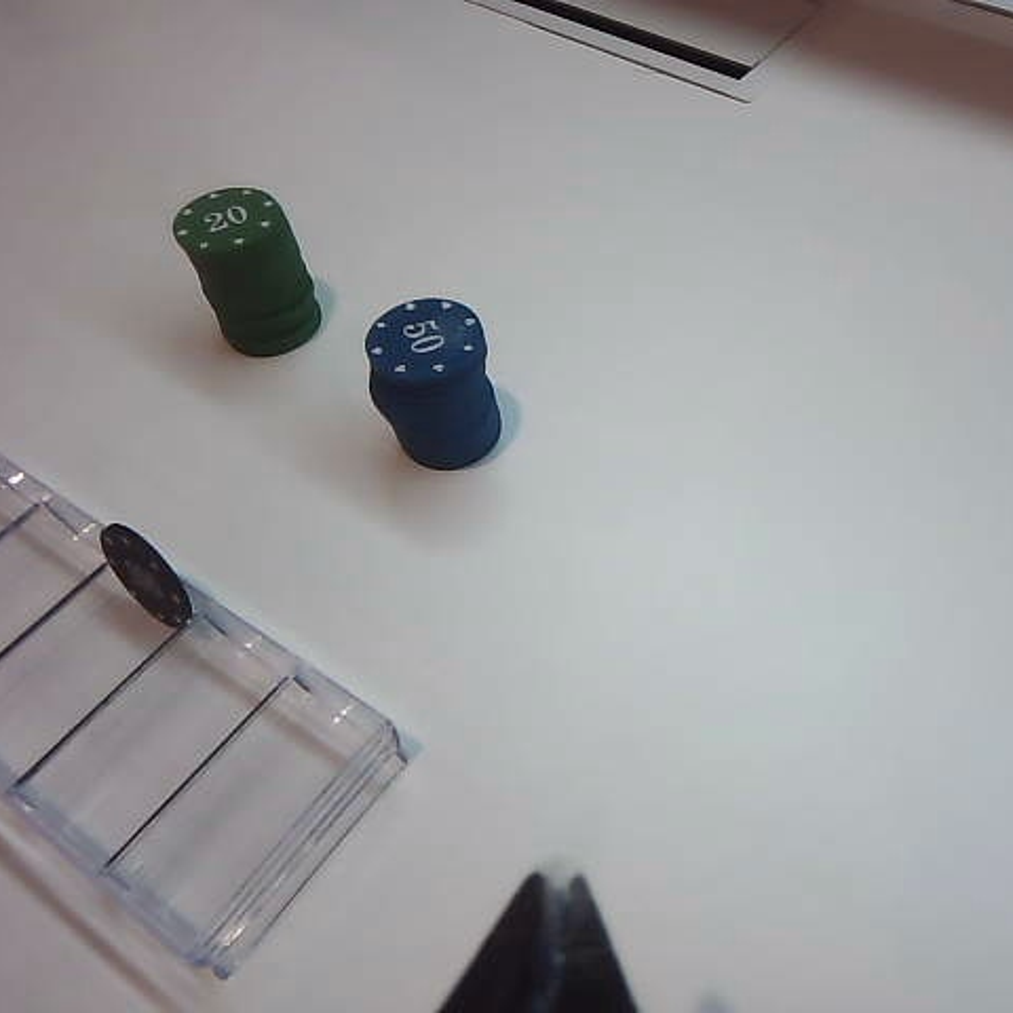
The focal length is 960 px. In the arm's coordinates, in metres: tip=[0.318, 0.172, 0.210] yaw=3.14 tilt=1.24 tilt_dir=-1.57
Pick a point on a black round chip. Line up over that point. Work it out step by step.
Black round chip: at (146, 572)
Going straight down, the gripper lands: below the image
Error right in the image ~ -0.149 m
Error up in the image ~ 0.138 m
Image right, in the arm's axes = (cos(yaw), sin(yaw)) = (cos(3.14), sin(3.14)) = (-1.000, 0.002)
Image up, in the arm's axes = (-sin(yaw), cos(yaw)) = (-0.002, -1.000)
Move = error right * image right + error up * image up = -0.149 * (-1.000, 0.002) + 0.138 * (-0.002, -1.000) = (0.149, -0.138) m
Goal = tip + move = (0.318, 0.172) + (0.149, -0.138) = (0.467, 0.034) m
Distance to move = sqrt(0.149**2 + (-0.138)**2) = 0.203 m
Lined up before moving (within 0.02 m)? 0.203 >= 0.02, so no
